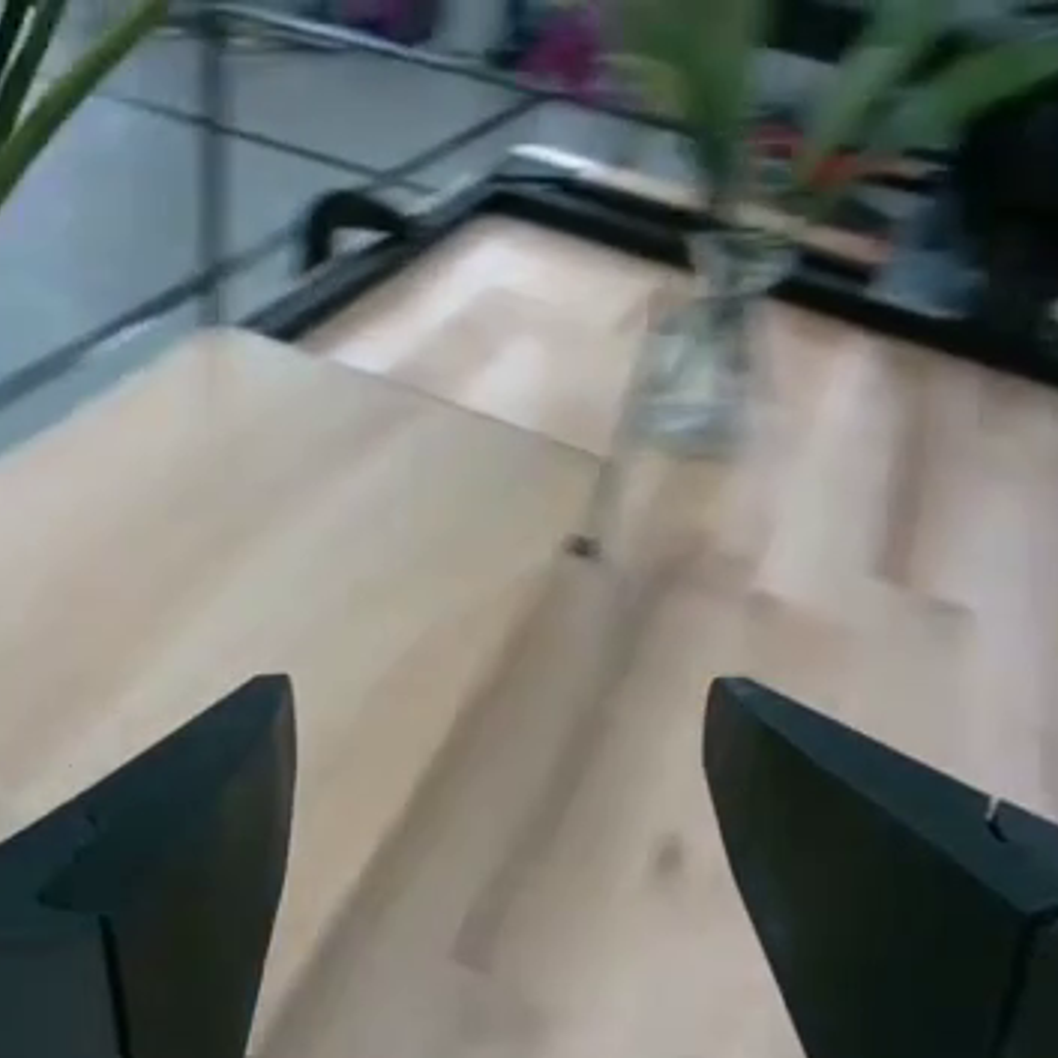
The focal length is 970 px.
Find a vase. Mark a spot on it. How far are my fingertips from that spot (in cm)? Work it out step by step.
Where the fingertips would meet: at (506, 718), depth: about 11.0 cm
Vase: at (696, 376), depth: about 52.4 cm
Forward = object depth - fingertip depth = 52.4 - 11.0 = 41.4 cm
Right of the fingertips: about 14.2 cm
Down from the fingertips: about -11.2 cm
Total distance = sqrt(forward^2 + right^2 + down^2) = sqrt(41.4^2 + 14.2^2 + (-11.2)^2) = 45.2 cm
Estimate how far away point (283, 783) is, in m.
0.097
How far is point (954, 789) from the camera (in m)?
0.076
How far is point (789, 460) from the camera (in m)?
0.531
